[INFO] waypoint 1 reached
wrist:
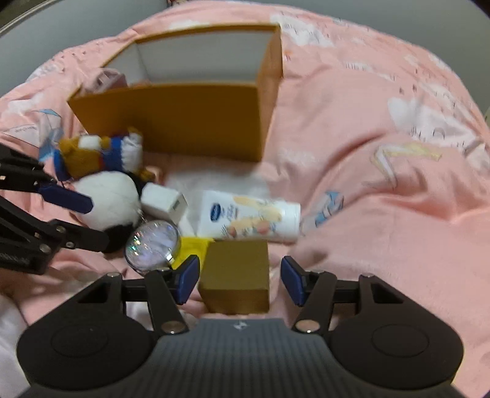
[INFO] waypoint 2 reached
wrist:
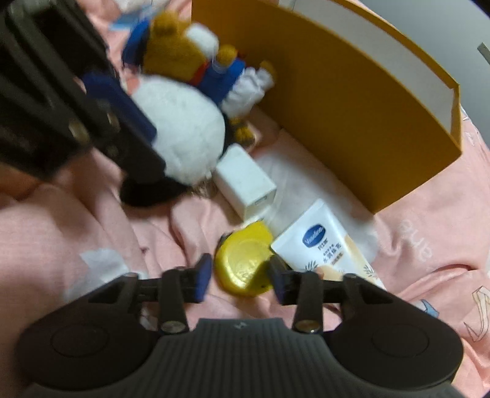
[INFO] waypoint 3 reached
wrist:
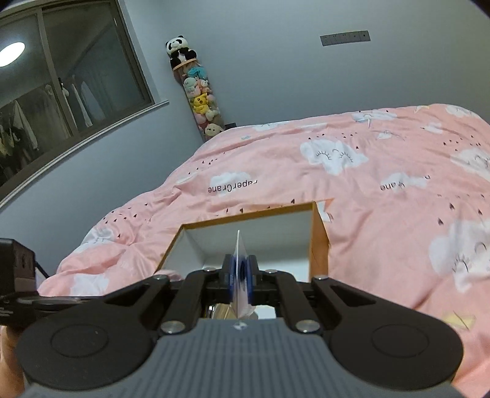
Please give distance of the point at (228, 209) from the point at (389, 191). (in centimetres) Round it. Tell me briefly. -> Somewhere around 44cm.
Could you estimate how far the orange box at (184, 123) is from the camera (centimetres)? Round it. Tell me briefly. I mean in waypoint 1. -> 26cm, roughly.
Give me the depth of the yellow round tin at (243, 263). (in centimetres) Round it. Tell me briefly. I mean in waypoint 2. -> It's 15cm away.
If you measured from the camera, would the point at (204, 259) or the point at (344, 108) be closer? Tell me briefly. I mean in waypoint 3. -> The point at (204, 259) is nearer the lens.
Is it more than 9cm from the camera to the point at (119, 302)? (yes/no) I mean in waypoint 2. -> No.
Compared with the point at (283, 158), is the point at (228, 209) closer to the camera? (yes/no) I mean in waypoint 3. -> Yes.
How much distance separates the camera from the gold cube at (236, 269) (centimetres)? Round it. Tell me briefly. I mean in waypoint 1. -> About 19cm.
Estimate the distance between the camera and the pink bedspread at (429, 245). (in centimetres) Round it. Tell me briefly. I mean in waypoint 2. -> It's about 17cm away.
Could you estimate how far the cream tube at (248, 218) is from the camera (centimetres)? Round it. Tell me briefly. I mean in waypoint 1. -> 25cm from the camera.
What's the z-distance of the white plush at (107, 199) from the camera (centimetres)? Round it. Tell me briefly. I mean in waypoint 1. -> Looks like 23cm.
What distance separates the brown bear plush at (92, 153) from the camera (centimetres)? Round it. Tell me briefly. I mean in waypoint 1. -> I'd say 23cm.
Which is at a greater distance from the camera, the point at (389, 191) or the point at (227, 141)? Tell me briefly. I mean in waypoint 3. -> It's the point at (227, 141).
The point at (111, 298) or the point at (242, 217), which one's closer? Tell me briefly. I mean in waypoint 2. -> It looks like the point at (111, 298) is nearer.
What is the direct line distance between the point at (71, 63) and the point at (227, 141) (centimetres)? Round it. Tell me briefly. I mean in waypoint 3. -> It's about 175cm.
